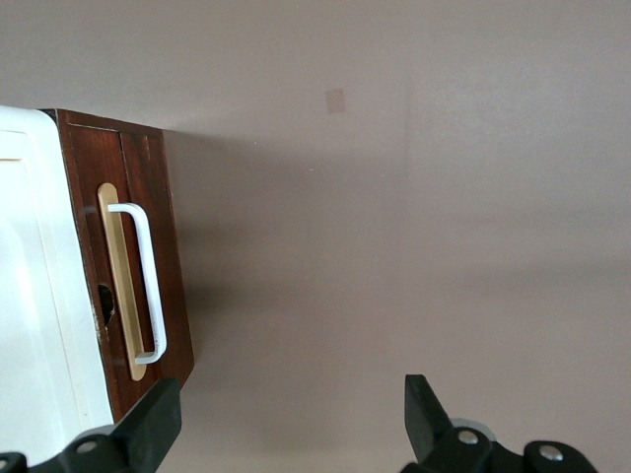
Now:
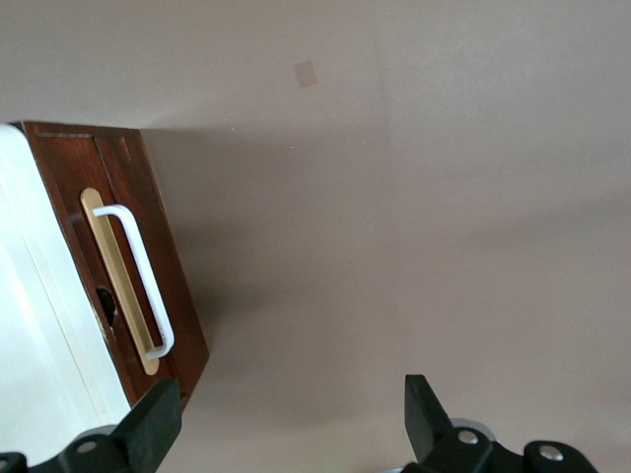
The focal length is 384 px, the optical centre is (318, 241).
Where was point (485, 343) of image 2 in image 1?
[473, 390]
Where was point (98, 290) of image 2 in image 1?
[99, 287]
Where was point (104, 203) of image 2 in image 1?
[119, 200]
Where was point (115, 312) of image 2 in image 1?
[112, 312]
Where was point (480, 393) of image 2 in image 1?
hidden
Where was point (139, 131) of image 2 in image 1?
[162, 131]
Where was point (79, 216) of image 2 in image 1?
[93, 209]
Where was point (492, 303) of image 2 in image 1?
[485, 351]
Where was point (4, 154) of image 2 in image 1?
[33, 139]
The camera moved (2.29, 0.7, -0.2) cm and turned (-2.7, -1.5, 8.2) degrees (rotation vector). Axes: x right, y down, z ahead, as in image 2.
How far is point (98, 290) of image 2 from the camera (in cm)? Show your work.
In image 1: (99, 287)
Lens distortion: small
With the camera's turn undone = (99, 287) rotated by (2.7, 1.5, -8.2) degrees = (121, 298)
Shift in x = 121 − 98 = 23 px
Pixels from centre = 121 − 318 = -197 px
Depth = (focal length × move right − pixels from centre × move ahead) / shift = (384 × 2.29 − (-197) × (-0.2)) / 23 = (879.36 − 39.4) / 23 = 839.96 / 23 = 36.5 cm
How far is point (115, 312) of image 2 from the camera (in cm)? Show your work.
In image 1: (112, 312)
Lens distortion: small
With the camera's turn undone = (112, 312) rotated by (2.7, 1.5, -8.2) degrees = (137, 320)
Shift in x = 137 − 115 = 22 px
Pixels from centre = 137 − 318 = -181 px
Depth = (focal length × move right − pixels from centre × move ahead) / shift = (384 × 2.29 − (-181) × (-0.2)) / 22 = (879.36 − 36.2) / 22 = 843.16 / 22 = 38.3 cm
